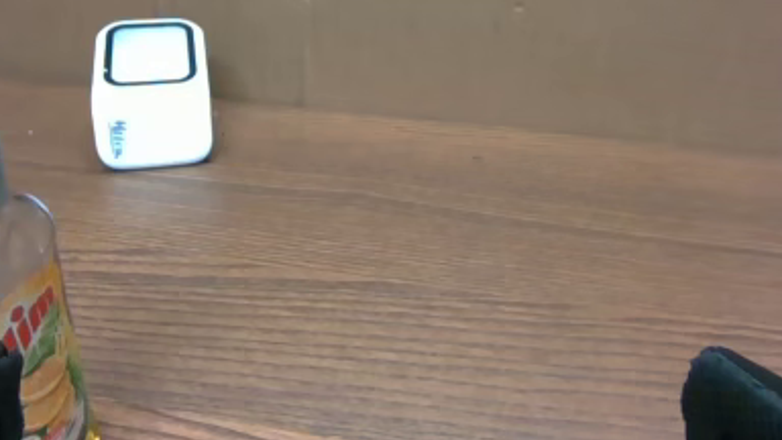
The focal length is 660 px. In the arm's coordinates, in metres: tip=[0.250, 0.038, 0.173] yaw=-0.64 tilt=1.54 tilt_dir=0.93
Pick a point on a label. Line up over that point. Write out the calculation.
Label: pixel (29, 322)
Where the gripper would land: below the image
Offset right in the image ≈ -0.117 m
Offset up in the image ≈ 0.106 m
Image right, in the arm's axes = (cos(yaw), sin(yaw)) = (cos(-0.64), sin(-0.64)) = (0.802, -0.597)
Image up, in the arm's axes = (-sin(yaw), cos(yaw)) = (0.597, 0.802)
Move = offset right × image right + offset up × image up = -0.117 × (0.802, -0.597) + 0.106 × (0.597, 0.802) = (-0.031, 0.155) m
Goal = tip + move = (0.250, 0.038) + (-0.031, 0.155) = (0.219, 0.193) m
Length of the move = √((-0.031)² + 0.155²) = 0.158 m
Already lined up (within 0.02 m)? 0.158 ≥ 0.02, so no
